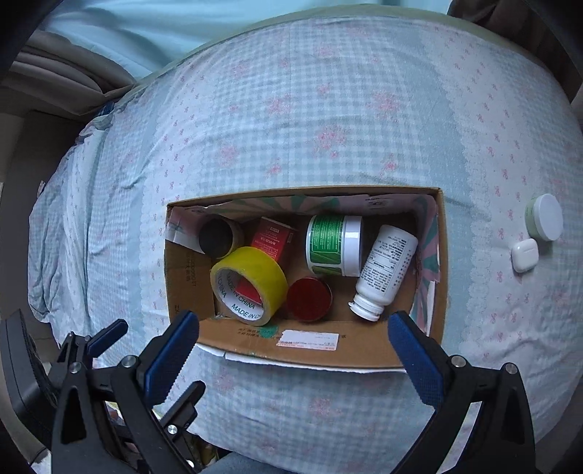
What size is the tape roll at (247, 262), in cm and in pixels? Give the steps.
True span ~ 8.5 cm
Opposite edges: (226, 256), (274, 311)
Span in pixels = sqrt((274 - 226)**2 + (311 - 256)**2) = 73 px
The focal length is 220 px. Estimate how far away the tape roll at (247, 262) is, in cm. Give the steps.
Distance = focal length * true span / span in pixels = 220 * 8.5 / 73 = 25.6 cm
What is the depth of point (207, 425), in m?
0.349
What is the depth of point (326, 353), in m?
0.209
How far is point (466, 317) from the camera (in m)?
0.229
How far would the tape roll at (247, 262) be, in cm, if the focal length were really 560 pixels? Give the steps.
Distance = focal length * true span / span in pixels = 560 * 8.5 / 73 = 65.2 cm
